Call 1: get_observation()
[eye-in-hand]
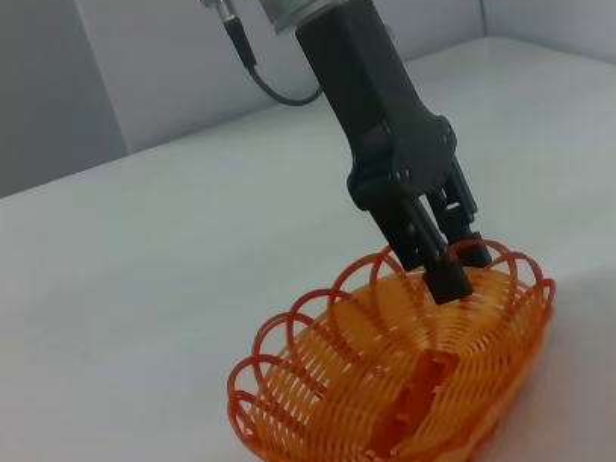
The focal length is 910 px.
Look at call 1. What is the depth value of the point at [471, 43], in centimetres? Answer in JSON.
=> {"estimate_cm": 93.9}
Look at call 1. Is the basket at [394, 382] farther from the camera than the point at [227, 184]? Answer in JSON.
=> {"estimate": false}
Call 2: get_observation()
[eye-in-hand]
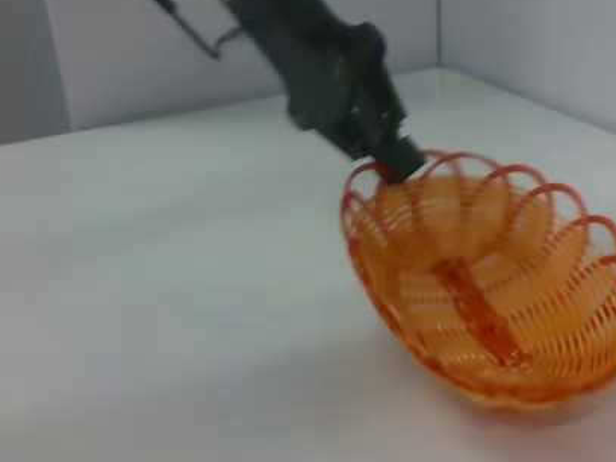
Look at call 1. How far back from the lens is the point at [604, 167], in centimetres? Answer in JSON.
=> {"estimate_cm": 59.8}
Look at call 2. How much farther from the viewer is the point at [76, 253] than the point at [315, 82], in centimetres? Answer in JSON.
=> {"estimate_cm": 18.9}
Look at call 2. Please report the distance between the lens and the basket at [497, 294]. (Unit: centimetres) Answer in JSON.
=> {"estimate_cm": 45.1}
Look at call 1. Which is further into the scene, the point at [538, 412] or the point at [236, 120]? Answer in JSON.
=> {"estimate": "point at [236, 120]"}
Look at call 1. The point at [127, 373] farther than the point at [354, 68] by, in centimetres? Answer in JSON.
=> {"estimate_cm": 13.8}
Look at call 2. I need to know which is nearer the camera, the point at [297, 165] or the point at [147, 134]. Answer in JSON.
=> {"estimate": "point at [297, 165]"}
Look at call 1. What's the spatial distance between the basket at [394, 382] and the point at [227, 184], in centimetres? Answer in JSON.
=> {"estimate_cm": 35.1}
